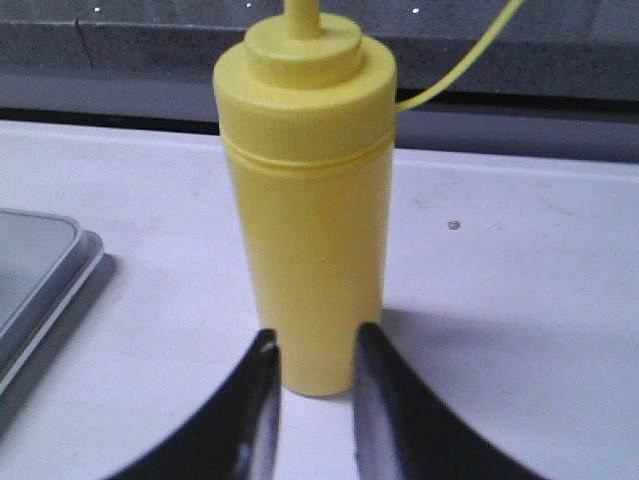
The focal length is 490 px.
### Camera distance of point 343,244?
Somewhere near 0.174 m.

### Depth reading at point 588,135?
About 0.393 m from the camera.

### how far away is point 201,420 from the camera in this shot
Roughly 0.076 m from the viewpoint.

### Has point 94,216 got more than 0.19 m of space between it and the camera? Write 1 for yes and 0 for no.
1

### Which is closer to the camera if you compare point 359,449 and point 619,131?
That's point 359,449.

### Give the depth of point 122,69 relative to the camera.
It's about 0.412 m away.

